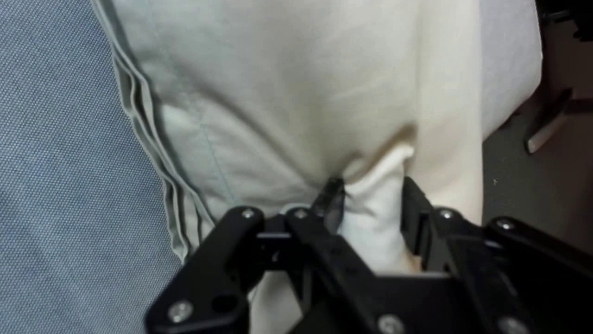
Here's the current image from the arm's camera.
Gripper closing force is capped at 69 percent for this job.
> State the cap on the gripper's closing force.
The closing force is capped at 69 percent.
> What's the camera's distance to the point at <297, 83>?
Close to 16.1 centimeters.
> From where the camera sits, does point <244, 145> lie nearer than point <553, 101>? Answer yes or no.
yes
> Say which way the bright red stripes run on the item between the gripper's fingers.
No red stripes; it's plain off-white
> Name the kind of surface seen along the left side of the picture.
Blue-grey woven fabric
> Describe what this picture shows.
A black gripper is pinching a pale, off-white piece of fabric beside a blue-grey woven surface.
